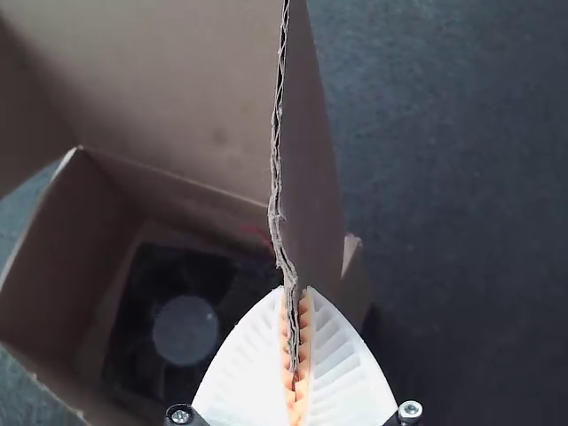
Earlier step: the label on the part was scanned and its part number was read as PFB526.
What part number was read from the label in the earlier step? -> PFB526
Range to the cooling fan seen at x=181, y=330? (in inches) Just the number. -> 10.9
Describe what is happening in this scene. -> A gripper with white ribbed fingers and orange inner pads is holding the edge of a cardboard box flap. The box is open, and a black fan with a grey round center sits inside it. The box rests on a dark, bluish-grey surface.
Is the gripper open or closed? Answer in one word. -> Closed
